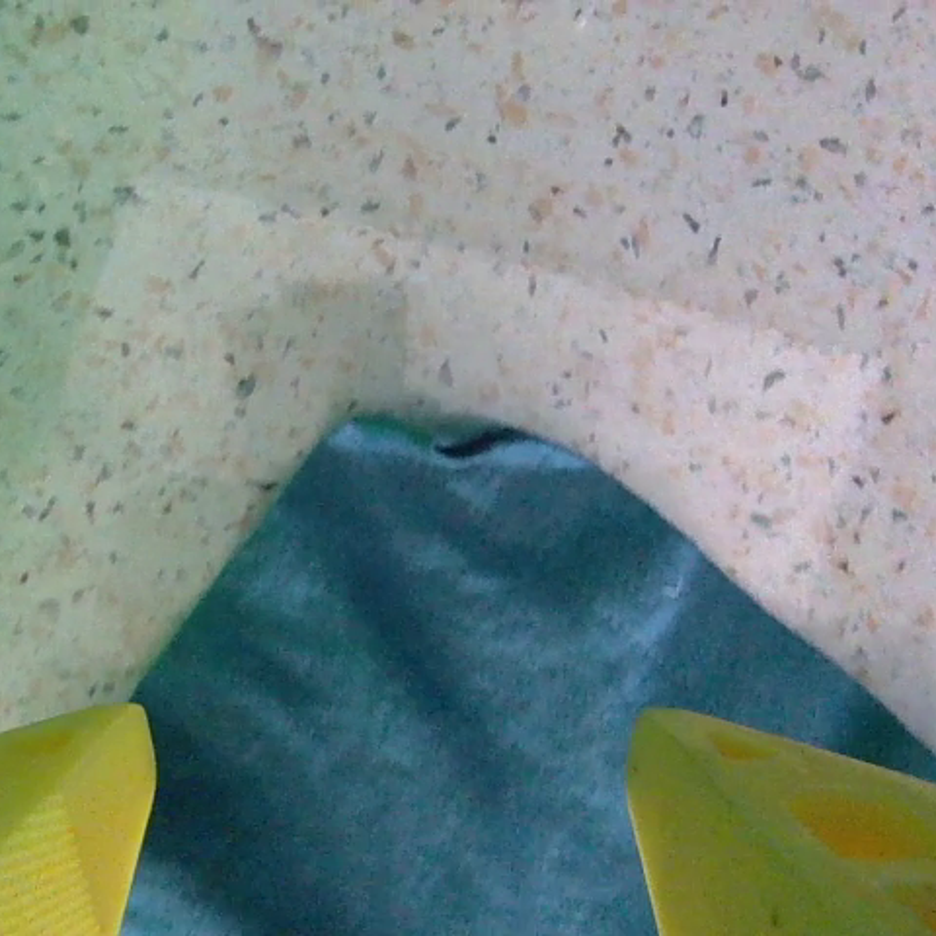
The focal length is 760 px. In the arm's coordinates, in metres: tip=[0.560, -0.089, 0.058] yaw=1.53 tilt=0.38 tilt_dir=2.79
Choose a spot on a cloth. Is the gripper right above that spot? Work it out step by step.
Cloth: at (392, 706)
Where the gripper would land: (362, 638)
Gap right in the picture ≈ 0.006 m
Gap up in the picture ≈ -0.013 m
Picture right, in the arm's axes = (cos(yaw), sin(yaw)) = (cos(1.53), sin(1.53)) = (0.041, 0.999)
Picture up, in the arm's axes = (-sin(yaw), cos(yaw)) = (-0.999, 0.041)
Move = gap right × picture right + gap up × picture up = 0.006 × (0.041, 0.999) + (-0.013) × (-0.999, 0.041) = (0.013, 0.005) m
Goal = tip + move = (0.560, -0.089) + (0.013, 0.005) = (0.573, -0.084) m
Distance to move = √(0.013² + 0.005²) = 0.014 m
Lined up (within 0.02 m)? 0.014 < 0.02, so yes
